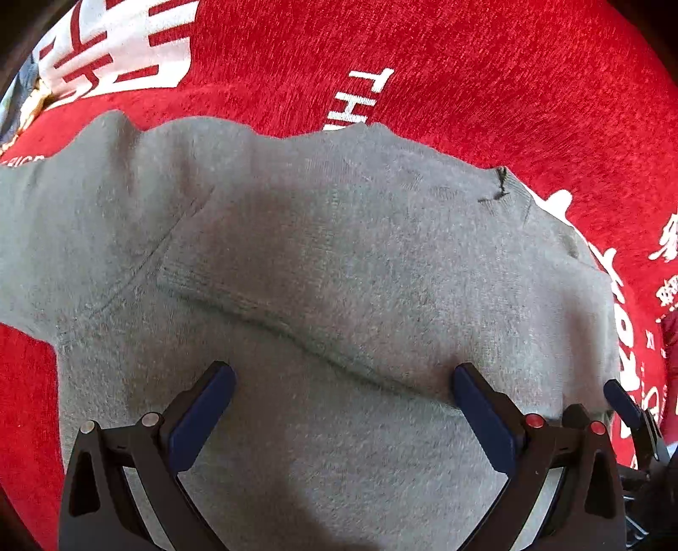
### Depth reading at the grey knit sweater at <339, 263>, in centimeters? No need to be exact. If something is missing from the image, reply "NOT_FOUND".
12 cm

